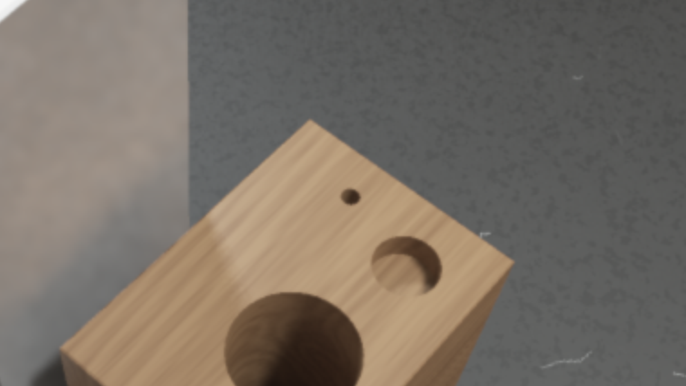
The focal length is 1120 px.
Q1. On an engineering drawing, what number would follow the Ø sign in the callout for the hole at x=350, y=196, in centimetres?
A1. Approx. 0.5 cm

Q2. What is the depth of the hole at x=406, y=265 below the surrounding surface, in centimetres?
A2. Approx. 0.9 cm

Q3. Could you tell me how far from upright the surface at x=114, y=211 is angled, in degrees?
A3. Approx. 0 deg

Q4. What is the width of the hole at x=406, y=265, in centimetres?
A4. Approx. 1.8 cm

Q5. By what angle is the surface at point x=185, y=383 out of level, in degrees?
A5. Approx. 0 deg

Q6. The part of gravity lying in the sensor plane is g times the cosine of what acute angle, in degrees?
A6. Approx. 54 deg

